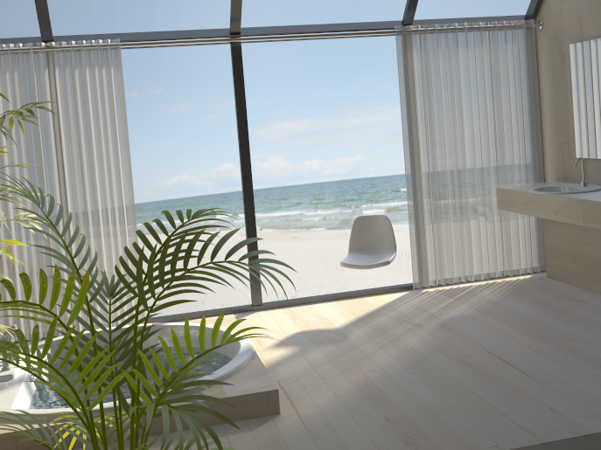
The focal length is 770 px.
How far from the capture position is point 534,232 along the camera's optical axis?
6.34 m

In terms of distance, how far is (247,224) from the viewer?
593 cm

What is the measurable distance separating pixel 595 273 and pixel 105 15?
39.9 ft

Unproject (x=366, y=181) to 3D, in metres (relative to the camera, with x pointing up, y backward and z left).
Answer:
(0.93, -16.37, -1.39)

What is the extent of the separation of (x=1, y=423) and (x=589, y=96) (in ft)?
14.4

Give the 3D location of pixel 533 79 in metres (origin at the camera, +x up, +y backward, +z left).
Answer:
(1.18, -6.19, -1.90)

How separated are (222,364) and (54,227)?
260 cm

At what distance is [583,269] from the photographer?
227 inches

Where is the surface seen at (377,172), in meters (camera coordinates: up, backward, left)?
(1.11, -16.33, -1.63)

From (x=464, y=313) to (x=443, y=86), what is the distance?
5.98 ft

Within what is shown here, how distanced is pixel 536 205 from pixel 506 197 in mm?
448

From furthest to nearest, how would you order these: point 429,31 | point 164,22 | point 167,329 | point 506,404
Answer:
point 164,22 → point 429,31 → point 167,329 → point 506,404

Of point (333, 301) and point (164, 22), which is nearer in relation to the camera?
point (333, 301)

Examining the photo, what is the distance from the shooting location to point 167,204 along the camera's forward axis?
1595 cm

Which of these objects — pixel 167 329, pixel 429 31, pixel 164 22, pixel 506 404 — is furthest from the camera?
pixel 164 22

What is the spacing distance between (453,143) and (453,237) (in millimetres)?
751

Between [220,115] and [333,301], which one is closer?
[333,301]

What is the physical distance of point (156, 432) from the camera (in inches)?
147

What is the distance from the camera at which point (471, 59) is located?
19.9 feet

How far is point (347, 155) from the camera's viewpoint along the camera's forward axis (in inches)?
641

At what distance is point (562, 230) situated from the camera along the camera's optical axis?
235 inches

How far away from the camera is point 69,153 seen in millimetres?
5472

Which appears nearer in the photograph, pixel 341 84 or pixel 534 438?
pixel 534 438
